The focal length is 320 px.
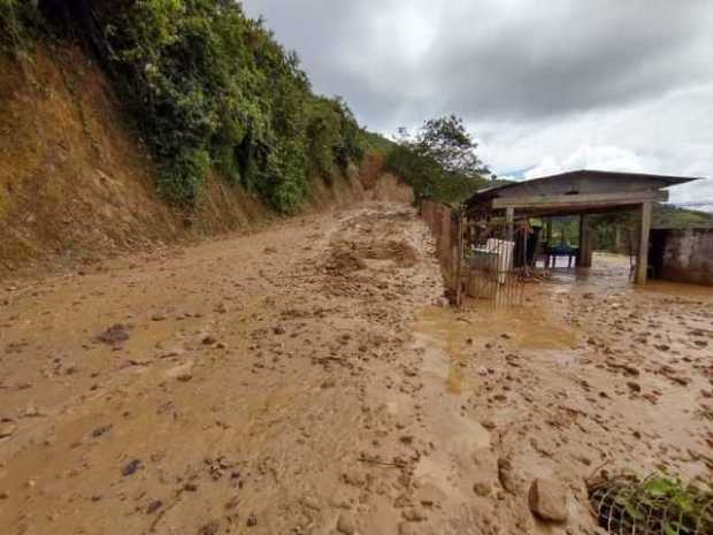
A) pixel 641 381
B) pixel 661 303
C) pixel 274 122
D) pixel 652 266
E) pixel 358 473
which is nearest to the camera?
pixel 358 473

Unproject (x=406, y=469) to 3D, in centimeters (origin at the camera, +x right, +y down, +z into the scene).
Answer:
(30, 122, 196)

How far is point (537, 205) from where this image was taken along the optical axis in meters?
9.65

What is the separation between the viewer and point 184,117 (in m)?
7.82

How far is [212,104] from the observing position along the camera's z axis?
8883 millimetres

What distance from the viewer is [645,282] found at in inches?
387

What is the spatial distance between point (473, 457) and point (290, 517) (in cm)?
122

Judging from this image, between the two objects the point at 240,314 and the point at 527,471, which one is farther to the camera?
the point at 240,314

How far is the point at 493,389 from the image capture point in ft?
10.0

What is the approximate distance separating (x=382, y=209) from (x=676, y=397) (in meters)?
19.6

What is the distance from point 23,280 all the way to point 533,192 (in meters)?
11.9

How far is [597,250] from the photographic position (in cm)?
2497

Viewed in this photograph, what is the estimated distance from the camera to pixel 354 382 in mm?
2861

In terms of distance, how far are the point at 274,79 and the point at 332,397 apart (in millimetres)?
15362

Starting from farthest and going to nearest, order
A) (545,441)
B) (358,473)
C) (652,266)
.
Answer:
(652,266) → (545,441) → (358,473)

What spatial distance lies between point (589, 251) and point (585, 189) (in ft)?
19.1

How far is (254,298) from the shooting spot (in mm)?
4633

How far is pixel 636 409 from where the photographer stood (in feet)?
9.53

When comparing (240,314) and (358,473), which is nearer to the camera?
(358,473)

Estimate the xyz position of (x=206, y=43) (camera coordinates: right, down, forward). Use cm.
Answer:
(-391, -585, 843)

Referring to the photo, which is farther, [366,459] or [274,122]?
[274,122]

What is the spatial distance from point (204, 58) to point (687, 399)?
1131 centimetres

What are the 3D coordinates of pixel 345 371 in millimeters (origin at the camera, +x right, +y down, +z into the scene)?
(-102, 971, 3033)
